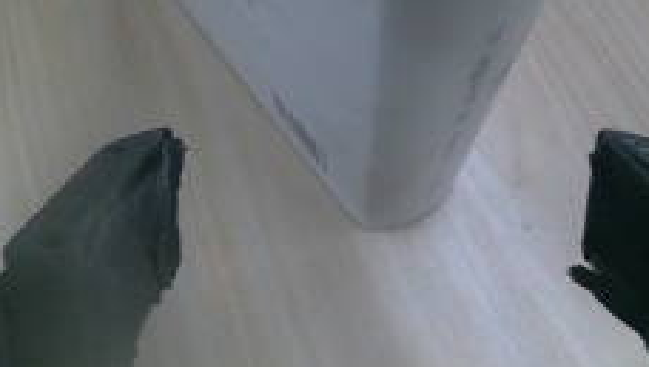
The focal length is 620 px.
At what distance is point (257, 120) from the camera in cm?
22.3

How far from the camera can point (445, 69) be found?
0.393 ft

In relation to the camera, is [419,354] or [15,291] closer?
[15,291]

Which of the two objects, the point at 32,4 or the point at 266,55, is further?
the point at 32,4

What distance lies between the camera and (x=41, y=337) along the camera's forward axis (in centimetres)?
6.8

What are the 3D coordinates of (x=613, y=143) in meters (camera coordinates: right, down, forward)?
(0.042, -0.006, 0.089)

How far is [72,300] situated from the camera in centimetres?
6.8

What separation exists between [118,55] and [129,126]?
31 millimetres

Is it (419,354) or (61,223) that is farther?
(419,354)

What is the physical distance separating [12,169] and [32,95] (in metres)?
0.03

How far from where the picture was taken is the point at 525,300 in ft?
0.66

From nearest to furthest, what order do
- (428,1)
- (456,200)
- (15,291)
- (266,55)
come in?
(15,291) < (428,1) < (266,55) < (456,200)

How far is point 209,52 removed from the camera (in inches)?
9.18

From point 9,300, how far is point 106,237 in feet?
0.04

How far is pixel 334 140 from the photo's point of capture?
0.559 ft

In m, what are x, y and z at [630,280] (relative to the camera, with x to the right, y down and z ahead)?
(0.043, 0.013, 0.087)

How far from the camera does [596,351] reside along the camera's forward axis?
0.637 ft

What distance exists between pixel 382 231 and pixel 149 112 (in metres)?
0.10

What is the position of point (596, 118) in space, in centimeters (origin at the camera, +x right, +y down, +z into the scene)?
(9.7, -2.4, 22.0)

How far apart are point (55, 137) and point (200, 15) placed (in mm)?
69

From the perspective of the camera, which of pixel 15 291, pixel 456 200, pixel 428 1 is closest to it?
pixel 15 291

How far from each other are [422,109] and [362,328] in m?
0.09

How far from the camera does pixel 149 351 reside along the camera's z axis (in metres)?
0.20
